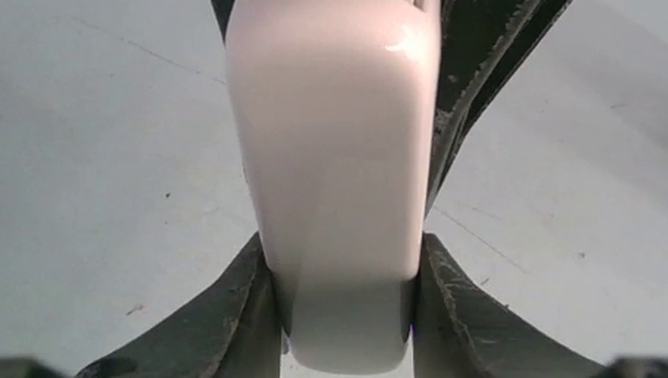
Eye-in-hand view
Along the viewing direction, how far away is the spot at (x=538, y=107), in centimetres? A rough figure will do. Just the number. 38
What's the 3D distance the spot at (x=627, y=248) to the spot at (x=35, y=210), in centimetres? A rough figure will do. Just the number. 30
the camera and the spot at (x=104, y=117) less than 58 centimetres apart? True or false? True
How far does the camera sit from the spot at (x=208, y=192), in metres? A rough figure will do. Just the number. 0.29
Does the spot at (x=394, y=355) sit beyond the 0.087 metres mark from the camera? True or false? True
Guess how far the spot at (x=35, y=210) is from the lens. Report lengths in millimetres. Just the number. 270
